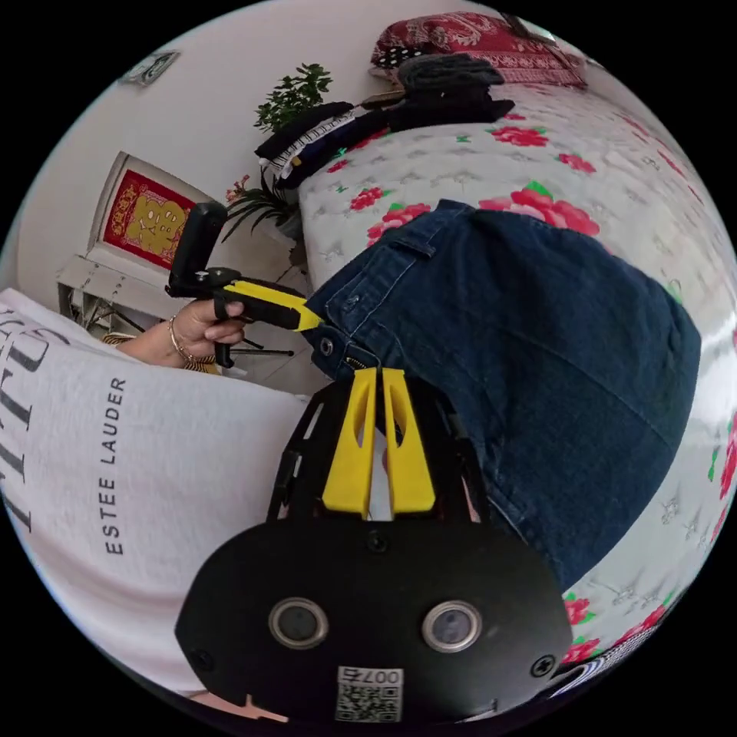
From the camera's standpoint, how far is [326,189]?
2.001 ft

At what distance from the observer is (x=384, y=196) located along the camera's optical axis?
1.491ft

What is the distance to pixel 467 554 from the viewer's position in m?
0.040

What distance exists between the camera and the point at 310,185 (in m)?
0.690

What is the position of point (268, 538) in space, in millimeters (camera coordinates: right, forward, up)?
(-27, 44, -43)

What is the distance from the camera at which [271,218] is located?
146.1cm

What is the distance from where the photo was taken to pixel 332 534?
46mm

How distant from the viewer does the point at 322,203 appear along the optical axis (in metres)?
0.590

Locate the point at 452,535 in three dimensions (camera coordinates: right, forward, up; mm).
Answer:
(22, 44, -41)

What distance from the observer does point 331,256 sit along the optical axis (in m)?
0.487

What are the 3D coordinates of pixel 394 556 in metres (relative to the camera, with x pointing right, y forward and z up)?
(0.006, 0.041, -0.044)

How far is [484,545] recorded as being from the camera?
41 mm
